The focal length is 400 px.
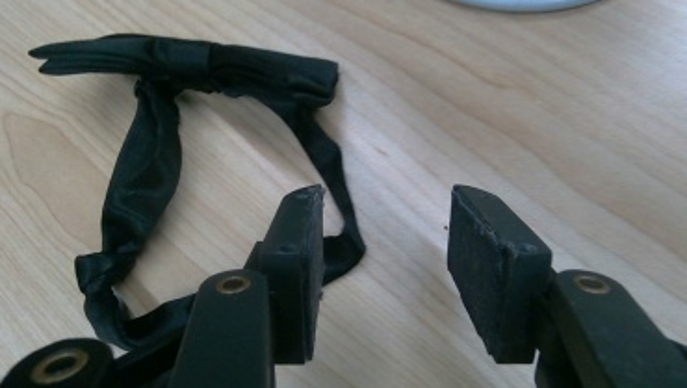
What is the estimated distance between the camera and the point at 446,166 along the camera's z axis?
137mm

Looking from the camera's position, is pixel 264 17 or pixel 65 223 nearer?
pixel 65 223

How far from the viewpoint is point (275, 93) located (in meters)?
0.139

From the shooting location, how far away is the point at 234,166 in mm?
145

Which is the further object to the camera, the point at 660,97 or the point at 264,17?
the point at 264,17

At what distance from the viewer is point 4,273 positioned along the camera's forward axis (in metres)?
0.140

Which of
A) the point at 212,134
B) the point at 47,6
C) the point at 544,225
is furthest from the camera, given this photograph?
the point at 47,6

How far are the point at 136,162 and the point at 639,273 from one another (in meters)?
0.161

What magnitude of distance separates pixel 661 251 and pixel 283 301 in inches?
4.66

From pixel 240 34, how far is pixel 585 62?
0.432 ft

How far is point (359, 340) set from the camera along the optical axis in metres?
0.122

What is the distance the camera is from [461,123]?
0.462 ft

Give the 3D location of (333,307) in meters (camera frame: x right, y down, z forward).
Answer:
(-0.003, 0.035, 0.125)

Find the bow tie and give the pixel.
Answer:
(186, 60)

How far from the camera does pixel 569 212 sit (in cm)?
12.7

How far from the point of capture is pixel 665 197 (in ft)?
0.411

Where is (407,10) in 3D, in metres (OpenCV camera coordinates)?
(0.025, -0.072, 0.158)

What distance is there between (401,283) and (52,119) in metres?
0.148
